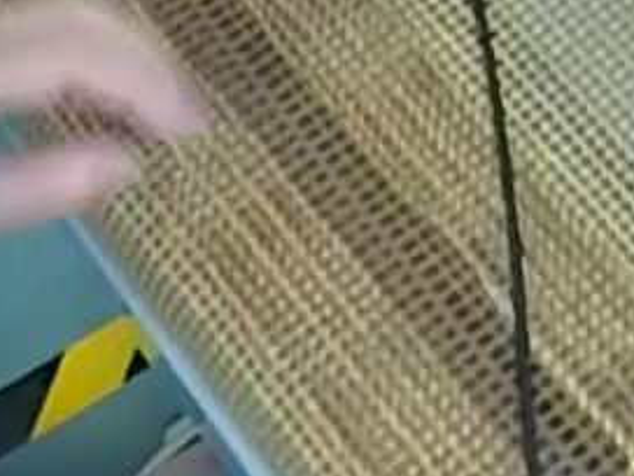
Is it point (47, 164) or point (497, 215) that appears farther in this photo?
point (497, 215)

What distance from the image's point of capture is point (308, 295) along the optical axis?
43.7 cm

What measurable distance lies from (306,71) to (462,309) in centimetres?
9.5

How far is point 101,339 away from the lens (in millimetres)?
1028

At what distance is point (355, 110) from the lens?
1.497 feet

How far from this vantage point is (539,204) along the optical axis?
44.6 cm

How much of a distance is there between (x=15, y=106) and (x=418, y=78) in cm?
14.9

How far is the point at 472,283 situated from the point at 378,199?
0.133 ft

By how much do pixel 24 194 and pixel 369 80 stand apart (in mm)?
134

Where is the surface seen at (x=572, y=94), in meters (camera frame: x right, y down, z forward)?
(0.085, -0.048, 0.462)

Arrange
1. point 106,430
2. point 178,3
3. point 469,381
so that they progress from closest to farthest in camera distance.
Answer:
point 469,381
point 178,3
point 106,430

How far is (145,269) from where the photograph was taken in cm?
45.0

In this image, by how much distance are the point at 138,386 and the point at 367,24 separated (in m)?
0.595

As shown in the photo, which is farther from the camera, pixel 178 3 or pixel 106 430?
pixel 106 430

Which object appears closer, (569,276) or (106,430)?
(569,276)

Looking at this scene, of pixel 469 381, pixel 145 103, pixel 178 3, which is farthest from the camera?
pixel 178 3

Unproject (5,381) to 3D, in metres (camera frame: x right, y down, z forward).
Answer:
(-0.224, 0.102, 1.022)

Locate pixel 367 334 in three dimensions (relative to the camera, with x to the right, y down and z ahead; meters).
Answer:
(0.016, 0.030, 0.432)

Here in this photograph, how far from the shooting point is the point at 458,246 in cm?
44.1

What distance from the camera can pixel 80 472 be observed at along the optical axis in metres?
0.983

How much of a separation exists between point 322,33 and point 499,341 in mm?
119

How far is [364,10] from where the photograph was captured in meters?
0.467

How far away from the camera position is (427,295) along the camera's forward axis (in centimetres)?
43.6
